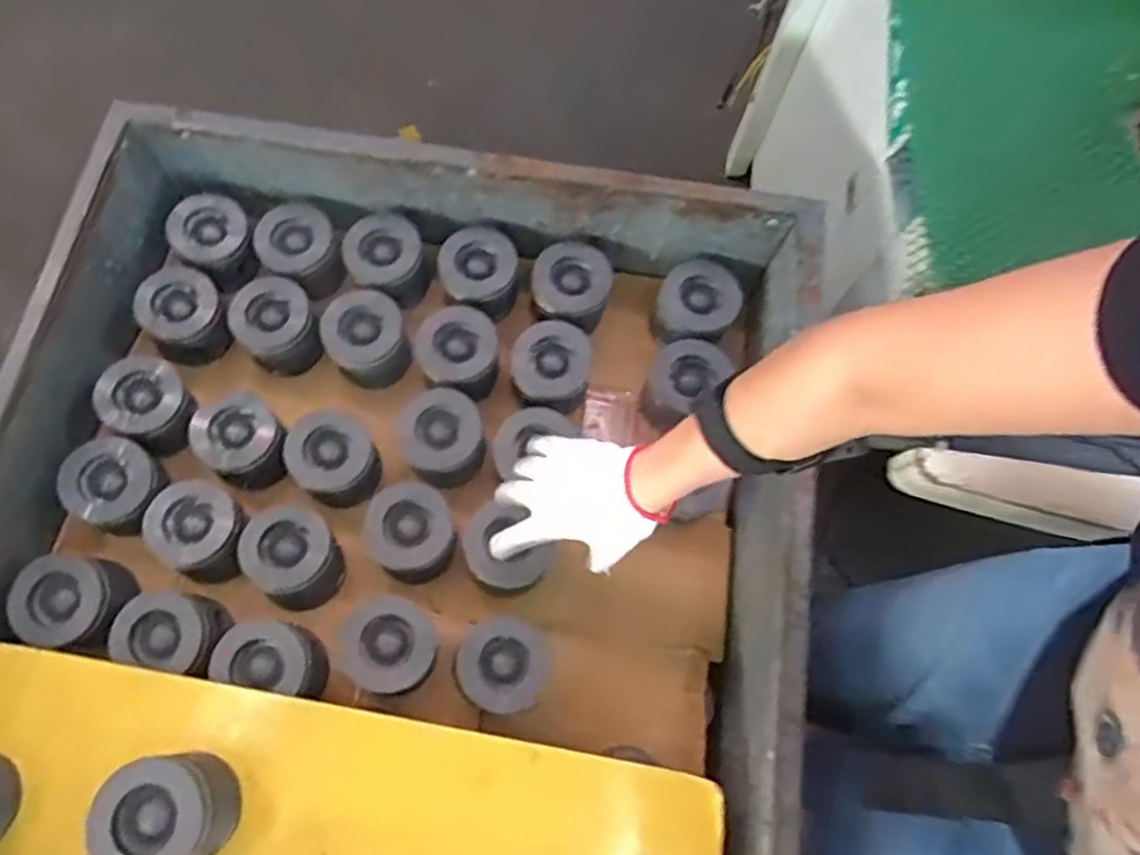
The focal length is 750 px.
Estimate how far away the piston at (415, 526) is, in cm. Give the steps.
Edge pixels: (409, 481), (409, 584)
True span ≈ 10.2 cm
Apparent span = 584 - 481 = 103 px
Depth = focal length * true span / apparent span = 750 * 10.2 / 103 = 74.3 cm
